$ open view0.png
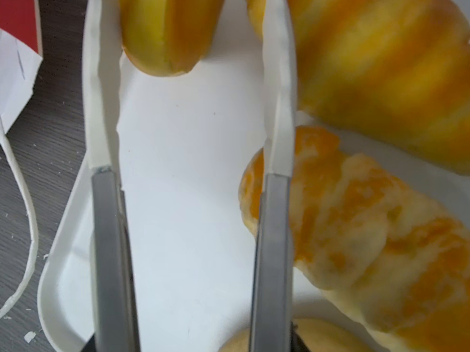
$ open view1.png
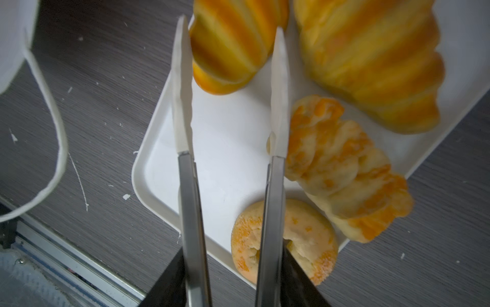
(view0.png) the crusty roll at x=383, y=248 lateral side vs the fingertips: right
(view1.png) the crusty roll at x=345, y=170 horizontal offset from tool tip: right by 0.08 metres
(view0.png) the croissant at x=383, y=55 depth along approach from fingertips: 0.07 metres
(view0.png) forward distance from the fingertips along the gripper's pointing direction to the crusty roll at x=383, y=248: 0.03 metres
